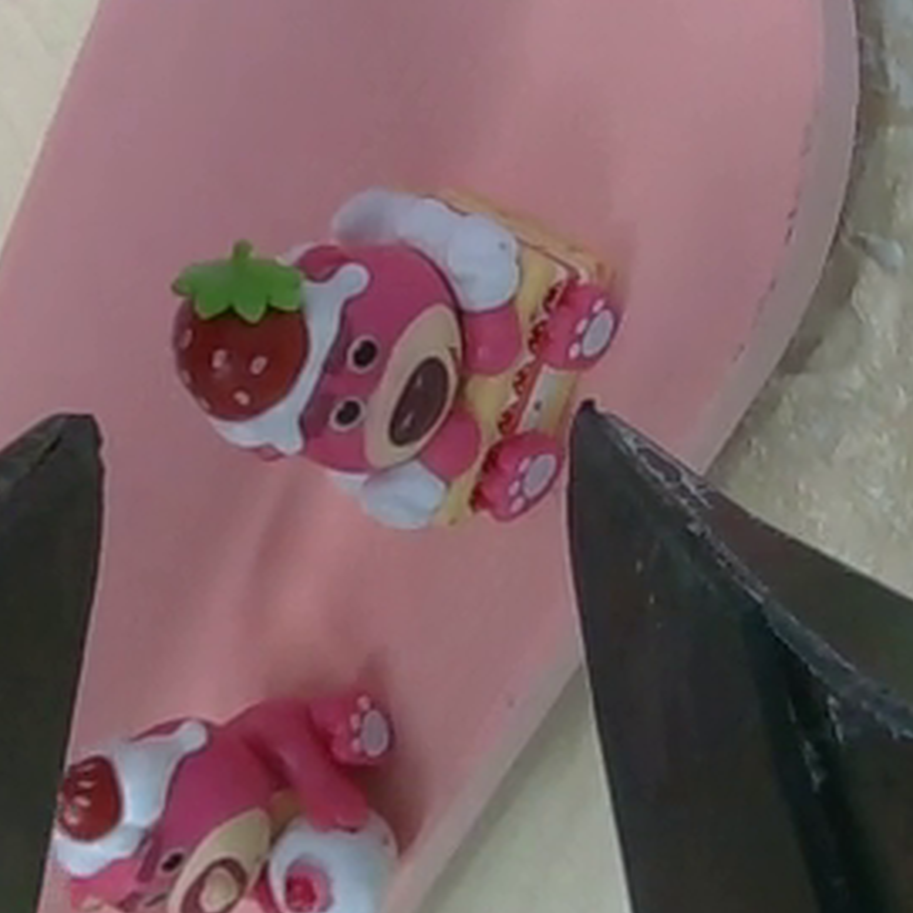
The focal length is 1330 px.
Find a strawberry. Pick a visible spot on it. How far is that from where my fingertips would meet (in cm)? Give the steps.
Where the fingertips would meet: at (327, 446), depth: about 14.9 cm
Strawberry: at (240, 341), depth: about 18.7 cm
Forward = object depth - fingertip depth = 18.7 - 14.9 = 3.8 cm
Right of the fingertips: about -1.3 cm
Down from the fingertips: about -1.0 cm
Straight-line distance = sqrt(forward^2 + right^2 + down^2) = sqrt(3.8^2 + (-1.3)^2 + (-1.0)^2) = 4.1 cm
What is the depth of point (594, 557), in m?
0.135
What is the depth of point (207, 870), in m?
0.222
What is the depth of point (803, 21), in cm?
20.3
